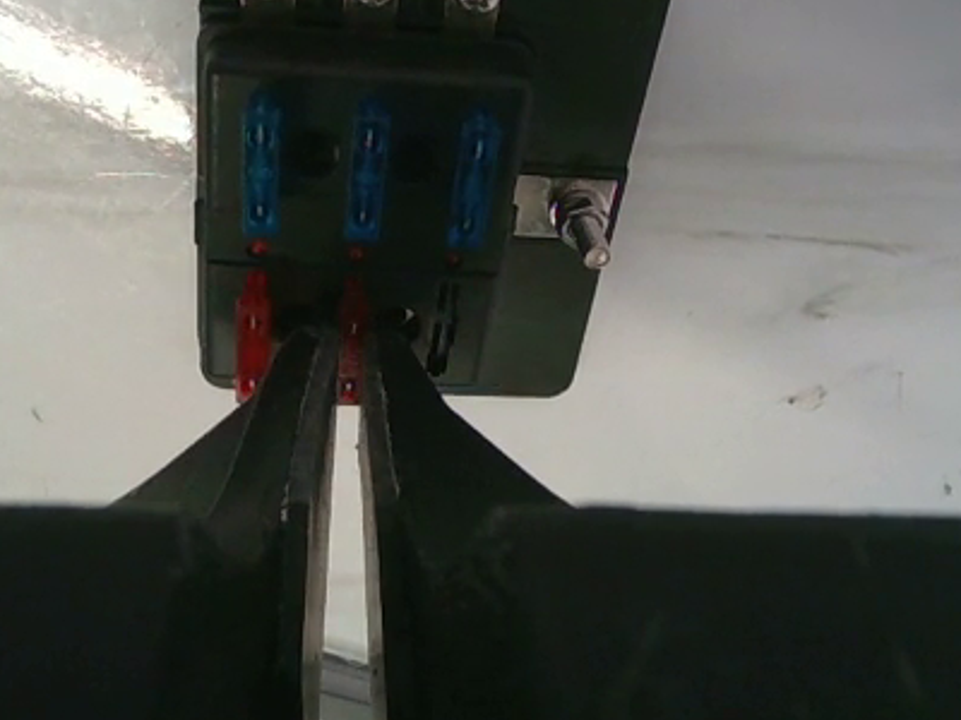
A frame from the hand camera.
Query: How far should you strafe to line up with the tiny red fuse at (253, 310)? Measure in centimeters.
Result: left: 1.1
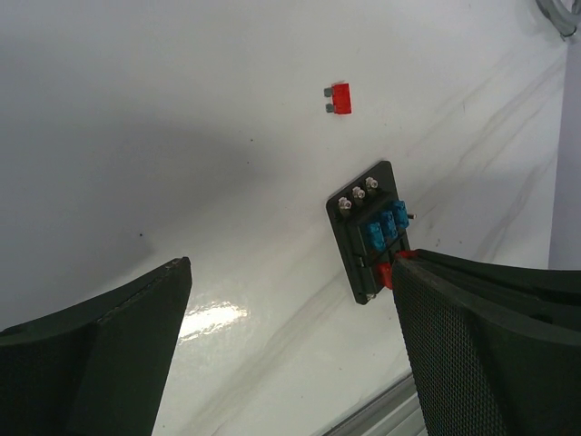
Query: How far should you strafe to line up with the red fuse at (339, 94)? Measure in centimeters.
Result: right: 3.7
